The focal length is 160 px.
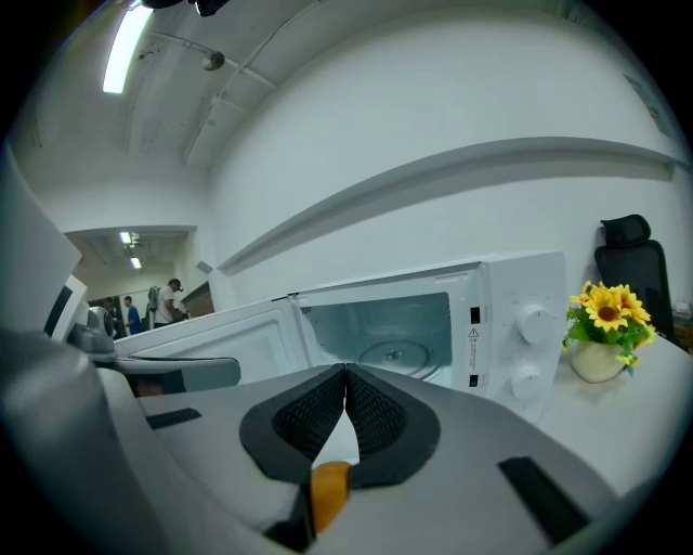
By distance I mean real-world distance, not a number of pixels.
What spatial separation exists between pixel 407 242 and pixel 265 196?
1164 millimetres

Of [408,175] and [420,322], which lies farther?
[408,175]

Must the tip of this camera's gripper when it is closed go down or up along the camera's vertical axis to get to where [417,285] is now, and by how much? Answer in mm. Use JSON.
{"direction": "up", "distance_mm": 46}

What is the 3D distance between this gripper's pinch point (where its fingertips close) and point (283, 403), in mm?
51

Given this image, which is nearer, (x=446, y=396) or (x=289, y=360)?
(x=446, y=396)

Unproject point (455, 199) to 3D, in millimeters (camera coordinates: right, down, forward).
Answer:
(573, -425, 722)

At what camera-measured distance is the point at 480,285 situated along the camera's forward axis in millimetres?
165

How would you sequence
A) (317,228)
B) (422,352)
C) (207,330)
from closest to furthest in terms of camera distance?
(207,330) < (422,352) < (317,228)

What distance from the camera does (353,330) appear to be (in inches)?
21.10

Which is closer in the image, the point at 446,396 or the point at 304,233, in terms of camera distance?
the point at 446,396

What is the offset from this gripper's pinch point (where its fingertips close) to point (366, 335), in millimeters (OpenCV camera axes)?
(75, 137, 439)

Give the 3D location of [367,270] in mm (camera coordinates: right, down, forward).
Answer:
(133, -63, 1033)

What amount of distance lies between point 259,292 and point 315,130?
5.198 ft

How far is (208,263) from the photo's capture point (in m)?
1.816

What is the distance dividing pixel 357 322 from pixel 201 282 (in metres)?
3.239

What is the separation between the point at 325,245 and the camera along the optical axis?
3.807 ft

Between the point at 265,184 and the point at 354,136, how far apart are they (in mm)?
835

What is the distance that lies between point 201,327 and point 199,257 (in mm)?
2360

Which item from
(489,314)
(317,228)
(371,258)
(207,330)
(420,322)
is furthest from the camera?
(317,228)

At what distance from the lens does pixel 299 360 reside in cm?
32.6

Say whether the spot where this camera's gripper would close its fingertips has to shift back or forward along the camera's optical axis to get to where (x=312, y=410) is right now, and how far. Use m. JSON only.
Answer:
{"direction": "back", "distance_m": 0.034}

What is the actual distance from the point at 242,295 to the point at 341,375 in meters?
2.256

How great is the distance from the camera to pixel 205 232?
1800mm

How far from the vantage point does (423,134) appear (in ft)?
1.958

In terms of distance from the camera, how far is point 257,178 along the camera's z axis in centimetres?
123.0

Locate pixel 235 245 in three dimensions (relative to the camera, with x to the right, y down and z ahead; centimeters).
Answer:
(-118.9, -37.2, 153.7)

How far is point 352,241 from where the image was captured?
1.052 m
